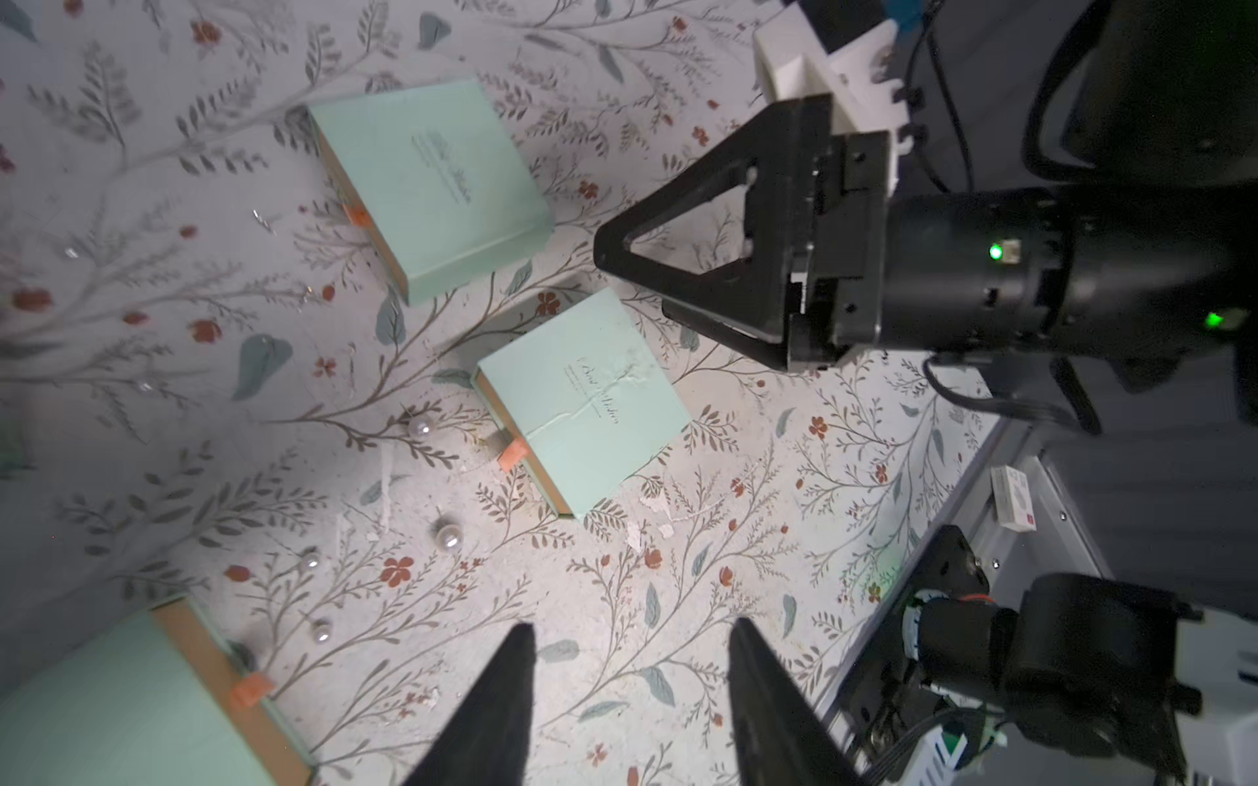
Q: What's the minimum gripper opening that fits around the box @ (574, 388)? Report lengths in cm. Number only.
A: 9.0
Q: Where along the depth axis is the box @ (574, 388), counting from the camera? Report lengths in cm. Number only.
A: 23.8
